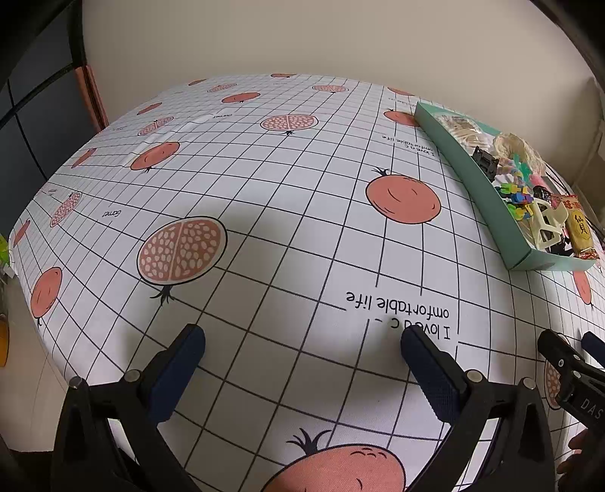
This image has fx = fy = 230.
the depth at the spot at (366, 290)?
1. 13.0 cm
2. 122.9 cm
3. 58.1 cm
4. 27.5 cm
1
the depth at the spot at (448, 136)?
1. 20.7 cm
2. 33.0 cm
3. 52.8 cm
1
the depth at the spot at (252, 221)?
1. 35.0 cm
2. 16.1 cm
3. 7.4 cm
2
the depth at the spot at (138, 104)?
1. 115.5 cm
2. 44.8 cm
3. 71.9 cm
3
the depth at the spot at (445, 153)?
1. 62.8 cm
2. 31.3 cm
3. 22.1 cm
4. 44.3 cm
3
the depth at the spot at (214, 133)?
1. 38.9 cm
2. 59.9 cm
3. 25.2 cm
3
